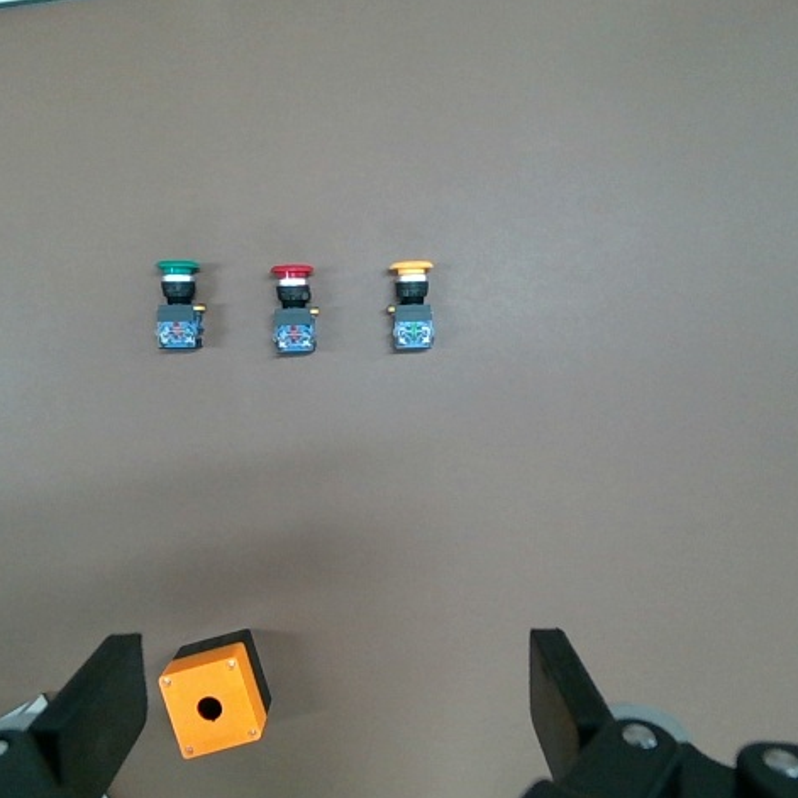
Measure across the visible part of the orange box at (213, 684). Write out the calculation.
Physical size ~ 9.6 cm
Opposite edges: (201, 642), (231, 747)
Apparent size = sqrt((231 - 201)**2 + (747 - 642)**2) = 109 px
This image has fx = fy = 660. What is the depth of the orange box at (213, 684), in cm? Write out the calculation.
Distance from the camera = focal length * physical size / apparent size = 660 * 9.6 / 109 = 58.1 cm
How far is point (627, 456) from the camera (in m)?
0.618
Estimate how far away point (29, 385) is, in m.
0.617
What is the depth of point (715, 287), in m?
0.605
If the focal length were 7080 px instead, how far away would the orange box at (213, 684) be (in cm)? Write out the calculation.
Distance from the camera = focal length * physical size / apparent size = 7080 * 9.6 / 109 = 623.6 cm
